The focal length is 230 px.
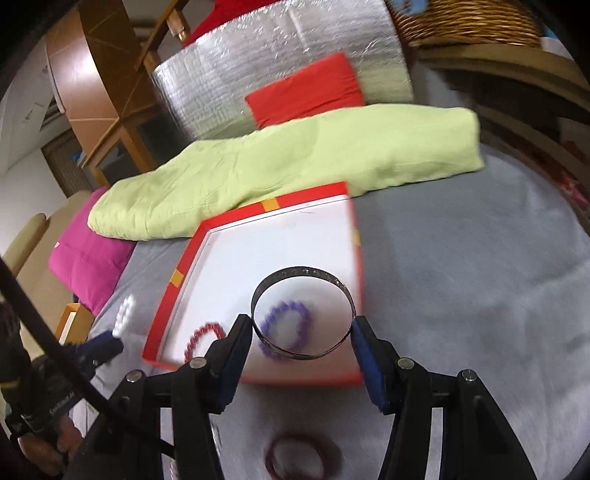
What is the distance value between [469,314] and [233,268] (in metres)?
0.286

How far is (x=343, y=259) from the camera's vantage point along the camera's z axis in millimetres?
246

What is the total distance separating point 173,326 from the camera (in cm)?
27.3

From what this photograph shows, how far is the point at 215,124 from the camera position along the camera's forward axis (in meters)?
0.813

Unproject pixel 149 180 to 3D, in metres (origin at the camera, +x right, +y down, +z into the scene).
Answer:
(-0.395, -0.212, 0.478)

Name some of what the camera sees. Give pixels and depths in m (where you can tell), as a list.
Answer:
- dark metal bangle (303, 275)
- box (177, 277): 0.315 m
- purple bracelet (285, 308)
- dark red bracelet (302, 458)

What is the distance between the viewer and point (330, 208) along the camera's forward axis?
0.320 m

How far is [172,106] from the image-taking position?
72.0cm

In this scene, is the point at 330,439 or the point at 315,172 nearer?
the point at 330,439

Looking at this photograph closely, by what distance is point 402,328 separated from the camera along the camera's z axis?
176 mm

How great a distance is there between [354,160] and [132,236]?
0.486 meters

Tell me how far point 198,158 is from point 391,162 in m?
0.494

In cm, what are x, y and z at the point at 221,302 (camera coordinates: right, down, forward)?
(-9.7, 5.3, 26.8)

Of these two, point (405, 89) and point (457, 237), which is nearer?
point (457, 237)

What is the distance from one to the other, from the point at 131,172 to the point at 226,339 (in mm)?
1092

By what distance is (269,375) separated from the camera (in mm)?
183

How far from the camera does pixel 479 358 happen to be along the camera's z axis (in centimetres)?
12.9

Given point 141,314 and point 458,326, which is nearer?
point 458,326
